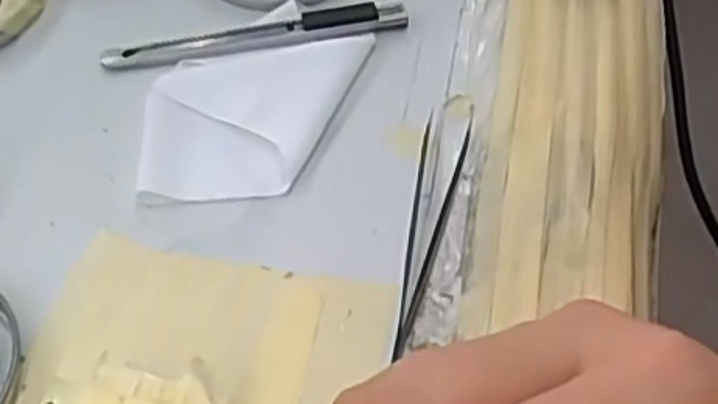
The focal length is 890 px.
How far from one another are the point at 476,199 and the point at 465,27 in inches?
3.77

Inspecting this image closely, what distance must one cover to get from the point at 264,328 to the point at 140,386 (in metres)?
0.056

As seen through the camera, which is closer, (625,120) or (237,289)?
(237,289)

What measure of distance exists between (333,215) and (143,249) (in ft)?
0.222

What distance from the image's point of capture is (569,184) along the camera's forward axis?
321 mm

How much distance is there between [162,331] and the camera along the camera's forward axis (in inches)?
11.29

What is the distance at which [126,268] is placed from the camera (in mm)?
305

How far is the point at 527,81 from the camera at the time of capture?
13.80 inches

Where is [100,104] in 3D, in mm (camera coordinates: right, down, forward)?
(-103, -39, 354)

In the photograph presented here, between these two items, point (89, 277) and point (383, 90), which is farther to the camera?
point (383, 90)

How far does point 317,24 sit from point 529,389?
0.251m

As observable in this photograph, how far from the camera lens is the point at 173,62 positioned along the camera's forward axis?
36.3cm

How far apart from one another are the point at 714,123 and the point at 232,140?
1590 millimetres

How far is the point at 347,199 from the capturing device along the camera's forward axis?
1.055 ft

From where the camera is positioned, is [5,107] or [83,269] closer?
[83,269]

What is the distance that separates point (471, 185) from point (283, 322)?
88mm

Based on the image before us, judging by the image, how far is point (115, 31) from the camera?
37.8 centimetres

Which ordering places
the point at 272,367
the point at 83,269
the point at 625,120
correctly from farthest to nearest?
1. the point at 625,120
2. the point at 83,269
3. the point at 272,367

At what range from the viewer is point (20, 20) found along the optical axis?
0.376m

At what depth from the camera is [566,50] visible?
35.9 centimetres

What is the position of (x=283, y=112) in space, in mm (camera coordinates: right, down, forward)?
(-29, -35, 344)

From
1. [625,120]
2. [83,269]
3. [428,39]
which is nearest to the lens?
[83,269]

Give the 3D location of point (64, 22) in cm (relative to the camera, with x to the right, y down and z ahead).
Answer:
(-12.7, -7.7, 38.4)
